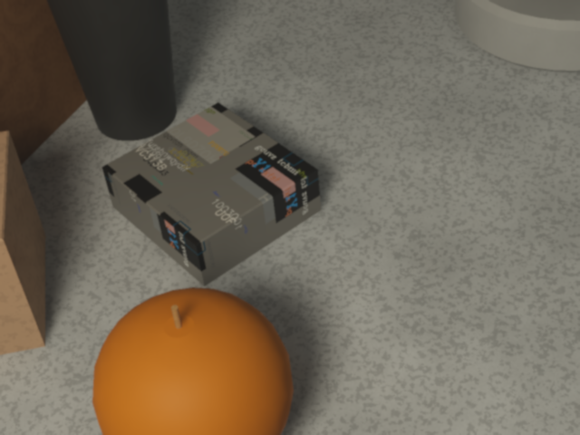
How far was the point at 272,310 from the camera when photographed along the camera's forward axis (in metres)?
0.461

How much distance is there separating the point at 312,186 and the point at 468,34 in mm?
176

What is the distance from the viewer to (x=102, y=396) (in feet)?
1.196

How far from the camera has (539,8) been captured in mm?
567

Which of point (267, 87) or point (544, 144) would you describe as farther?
point (267, 87)

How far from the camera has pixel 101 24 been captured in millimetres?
504

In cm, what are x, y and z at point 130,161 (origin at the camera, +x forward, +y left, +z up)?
(50.5, 8.2, 2.8)

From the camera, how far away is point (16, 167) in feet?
1.534

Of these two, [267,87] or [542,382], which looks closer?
[542,382]

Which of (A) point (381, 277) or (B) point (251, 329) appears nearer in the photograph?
(B) point (251, 329)

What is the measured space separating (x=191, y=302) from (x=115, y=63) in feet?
0.642

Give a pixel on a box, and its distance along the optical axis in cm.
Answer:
[213,191], 48.2 cm

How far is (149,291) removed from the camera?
18.78 inches

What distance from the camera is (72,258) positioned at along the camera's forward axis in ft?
1.635

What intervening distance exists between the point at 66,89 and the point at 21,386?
204 mm

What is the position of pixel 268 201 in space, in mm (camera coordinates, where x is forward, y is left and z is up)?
(476, 10, 8)

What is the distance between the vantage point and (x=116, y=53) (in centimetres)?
51.8

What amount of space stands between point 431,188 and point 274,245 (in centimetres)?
8.9
